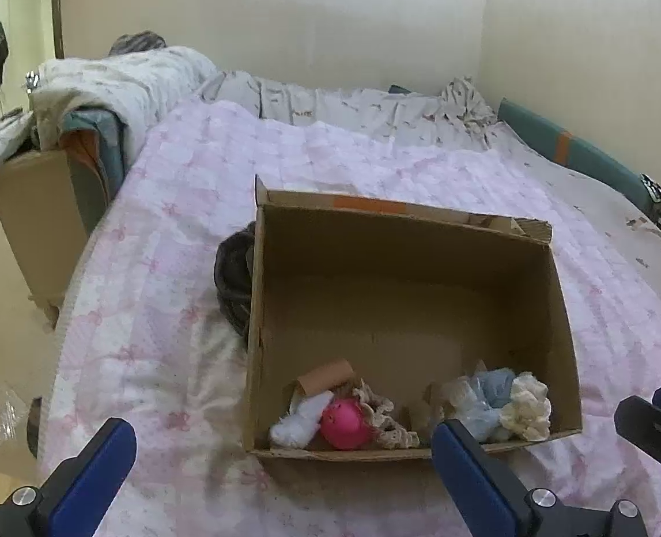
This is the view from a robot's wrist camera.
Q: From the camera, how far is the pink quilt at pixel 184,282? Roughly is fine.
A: 407 millimetres
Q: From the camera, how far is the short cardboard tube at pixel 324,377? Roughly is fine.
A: 305 millimetres
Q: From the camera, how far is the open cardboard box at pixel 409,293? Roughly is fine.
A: 375 millimetres
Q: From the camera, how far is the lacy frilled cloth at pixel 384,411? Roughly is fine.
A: 290 millimetres
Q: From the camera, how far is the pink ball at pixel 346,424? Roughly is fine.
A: 263 millimetres
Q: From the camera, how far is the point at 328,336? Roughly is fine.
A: 337 millimetres
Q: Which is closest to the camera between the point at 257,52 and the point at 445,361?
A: the point at 445,361
